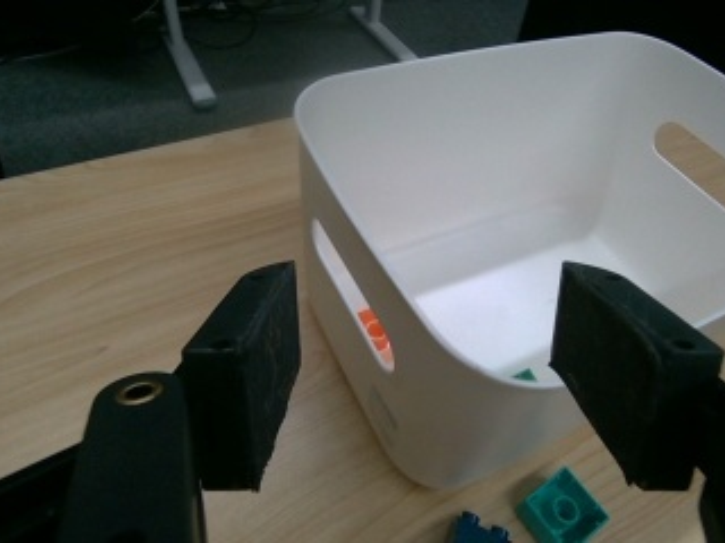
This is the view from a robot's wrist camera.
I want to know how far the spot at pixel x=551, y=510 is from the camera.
245 millimetres.
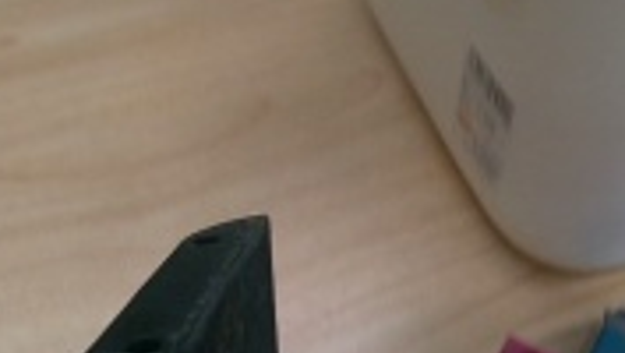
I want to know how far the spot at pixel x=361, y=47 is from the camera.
292 millimetres.
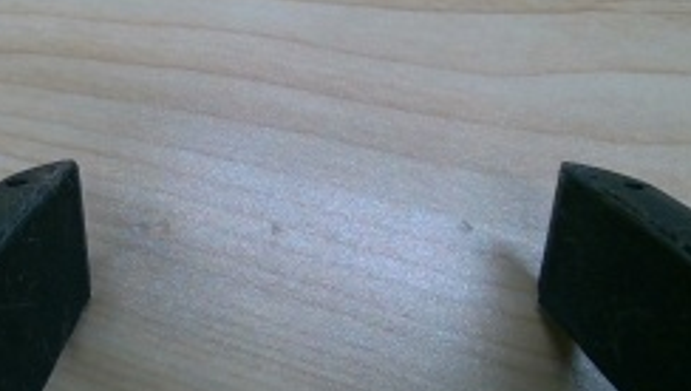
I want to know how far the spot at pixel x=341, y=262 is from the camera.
105 millimetres.
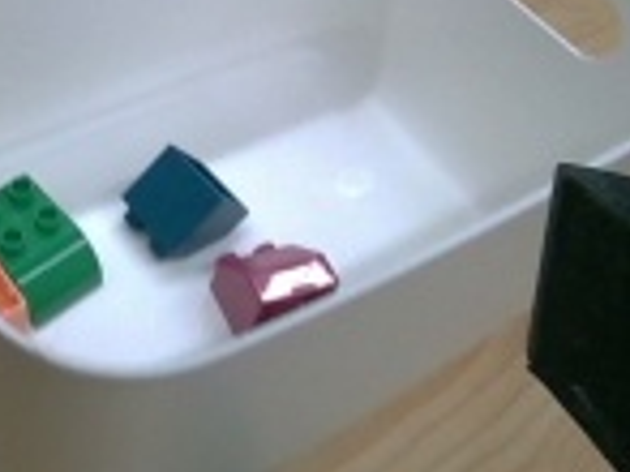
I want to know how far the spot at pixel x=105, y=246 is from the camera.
353 millimetres.
